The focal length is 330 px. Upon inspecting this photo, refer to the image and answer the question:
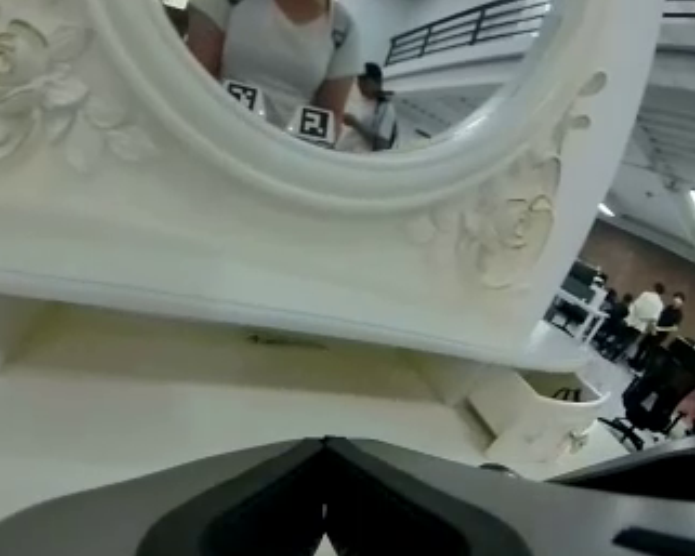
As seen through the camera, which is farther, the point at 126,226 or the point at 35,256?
the point at 126,226

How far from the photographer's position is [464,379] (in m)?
0.316

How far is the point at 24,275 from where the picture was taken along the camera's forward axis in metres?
0.117

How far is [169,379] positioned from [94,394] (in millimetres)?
55

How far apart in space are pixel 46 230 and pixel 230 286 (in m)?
0.131

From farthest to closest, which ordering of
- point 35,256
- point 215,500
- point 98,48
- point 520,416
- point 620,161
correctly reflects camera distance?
1. point 620,161
2. point 520,416
3. point 98,48
4. point 35,256
5. point 215,500

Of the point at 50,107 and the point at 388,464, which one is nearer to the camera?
the point at 388,464

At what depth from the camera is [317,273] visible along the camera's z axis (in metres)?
0.314

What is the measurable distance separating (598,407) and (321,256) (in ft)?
1.054

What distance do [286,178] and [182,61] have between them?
0.383 ft

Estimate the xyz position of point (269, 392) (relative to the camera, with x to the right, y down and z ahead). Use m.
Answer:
(-0.062, 0.093, 0.251)

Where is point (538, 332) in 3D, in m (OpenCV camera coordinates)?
(0.232, 0.066, 0.369)

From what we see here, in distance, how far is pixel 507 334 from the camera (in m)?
0.311

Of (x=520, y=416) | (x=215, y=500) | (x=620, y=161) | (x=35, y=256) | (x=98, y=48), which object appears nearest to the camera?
(x=215, y=500)

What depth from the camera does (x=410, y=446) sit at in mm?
251

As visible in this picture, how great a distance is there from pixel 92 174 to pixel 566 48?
485 mm

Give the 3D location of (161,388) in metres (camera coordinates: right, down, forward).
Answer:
(-0.132, 0.080, 0.207)

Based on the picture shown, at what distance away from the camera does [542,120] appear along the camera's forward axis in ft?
1.015

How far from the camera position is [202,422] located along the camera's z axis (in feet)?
0.648

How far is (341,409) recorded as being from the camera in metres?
0.264

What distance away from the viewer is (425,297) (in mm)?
363

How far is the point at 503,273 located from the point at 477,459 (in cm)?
23.1

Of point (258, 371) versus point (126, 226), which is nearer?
point (126, 226)
